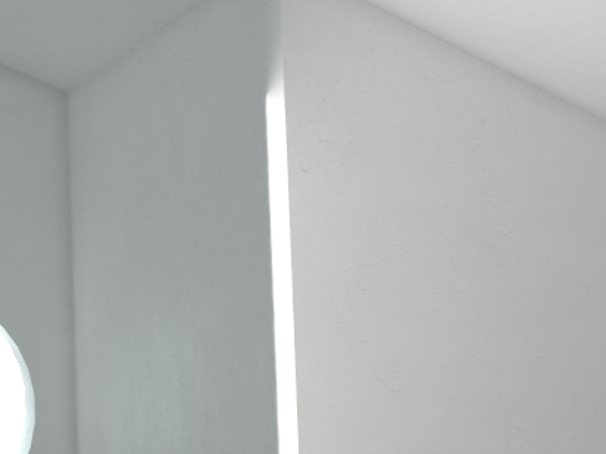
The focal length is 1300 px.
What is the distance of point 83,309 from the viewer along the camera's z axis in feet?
22.4

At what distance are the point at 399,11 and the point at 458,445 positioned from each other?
138cm

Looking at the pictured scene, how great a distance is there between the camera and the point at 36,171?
7.02 meters

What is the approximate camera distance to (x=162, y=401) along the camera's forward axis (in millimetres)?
5384

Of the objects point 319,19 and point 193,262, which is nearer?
point 319,19

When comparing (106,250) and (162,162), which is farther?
(106,250)

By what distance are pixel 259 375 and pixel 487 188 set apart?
95cm

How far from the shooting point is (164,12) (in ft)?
16.3

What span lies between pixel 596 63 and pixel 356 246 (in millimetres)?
916

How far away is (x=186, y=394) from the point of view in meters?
5.05

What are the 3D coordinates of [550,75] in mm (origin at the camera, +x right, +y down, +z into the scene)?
(795, -486, 4147)

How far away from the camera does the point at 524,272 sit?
4242 mm

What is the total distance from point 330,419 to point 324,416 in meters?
0.02

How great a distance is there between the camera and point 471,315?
4167 mm

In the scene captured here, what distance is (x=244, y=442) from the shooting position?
441 centimetres

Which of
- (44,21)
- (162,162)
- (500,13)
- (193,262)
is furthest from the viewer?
(44,21)

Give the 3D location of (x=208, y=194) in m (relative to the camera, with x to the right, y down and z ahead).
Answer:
(-0.34, -0.12, 4.71)

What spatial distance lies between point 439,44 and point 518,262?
2.47 ft

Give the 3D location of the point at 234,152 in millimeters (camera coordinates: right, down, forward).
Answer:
(-231, -255, 4417)

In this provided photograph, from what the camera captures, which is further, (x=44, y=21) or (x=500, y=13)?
(x=44, y=21)

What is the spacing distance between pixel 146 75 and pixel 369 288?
1.88 metres

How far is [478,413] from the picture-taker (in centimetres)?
416

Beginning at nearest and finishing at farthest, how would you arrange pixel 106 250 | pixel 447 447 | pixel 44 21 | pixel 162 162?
pixel 447 447 → pixel 162 162 → pixel 44 21 → pixel 106 250
